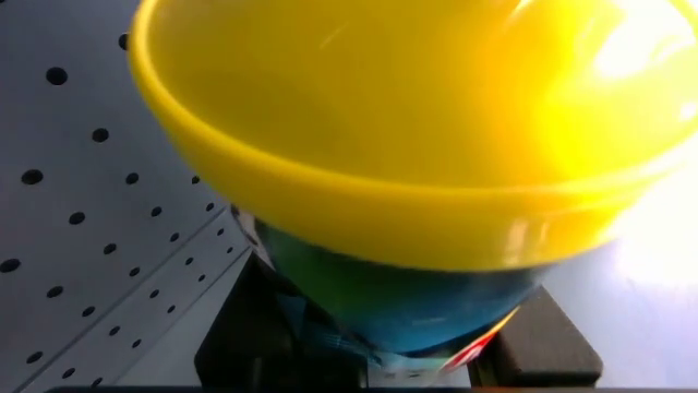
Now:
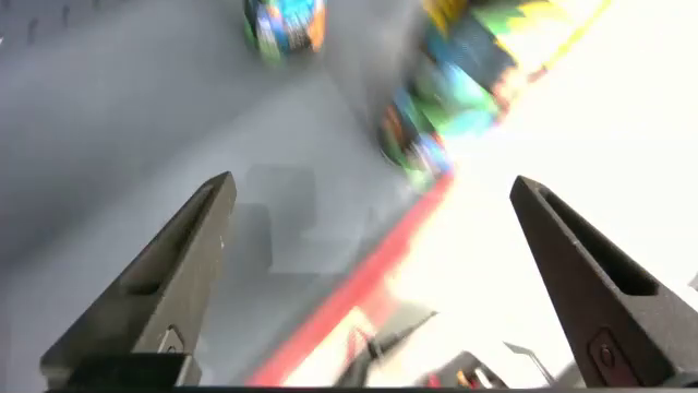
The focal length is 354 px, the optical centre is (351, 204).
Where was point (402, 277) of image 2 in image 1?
out of view
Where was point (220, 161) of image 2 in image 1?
out of view
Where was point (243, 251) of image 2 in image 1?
out of view
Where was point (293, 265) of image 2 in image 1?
out of view
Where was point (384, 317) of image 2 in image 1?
out of view
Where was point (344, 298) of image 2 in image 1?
out of view
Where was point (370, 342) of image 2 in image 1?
out of view
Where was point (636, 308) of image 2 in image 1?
on the gripper
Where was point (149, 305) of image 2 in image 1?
on the gripper
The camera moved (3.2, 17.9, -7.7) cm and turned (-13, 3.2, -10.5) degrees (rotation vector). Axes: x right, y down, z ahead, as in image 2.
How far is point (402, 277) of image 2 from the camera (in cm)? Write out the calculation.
Same point in image 1: out of view, so can't triangulate
Estimated depth ≈ 24.6 cm
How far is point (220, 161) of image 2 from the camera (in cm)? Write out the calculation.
Same point in image 1: out of view, so can't triangulate
Estimated depth ≈ 24.9 cm
